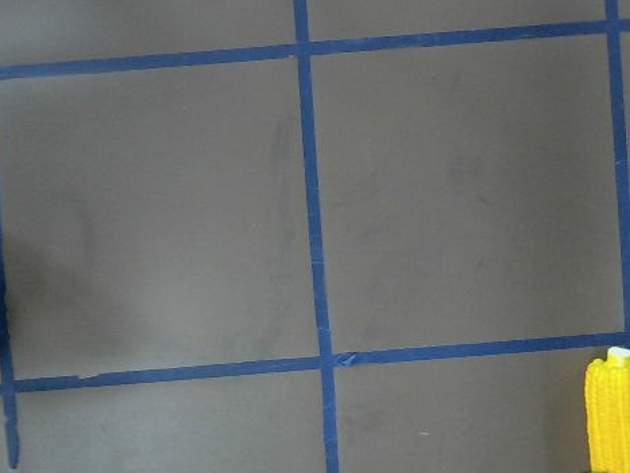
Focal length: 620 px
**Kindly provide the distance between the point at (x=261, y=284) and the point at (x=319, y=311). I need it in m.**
0.049

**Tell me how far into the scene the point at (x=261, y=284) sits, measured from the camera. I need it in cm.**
47.7

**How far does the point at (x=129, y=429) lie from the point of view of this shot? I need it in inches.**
18.8

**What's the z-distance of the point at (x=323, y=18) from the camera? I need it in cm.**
47.8

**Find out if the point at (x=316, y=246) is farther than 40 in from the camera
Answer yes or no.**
no

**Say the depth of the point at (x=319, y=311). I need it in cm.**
47.5

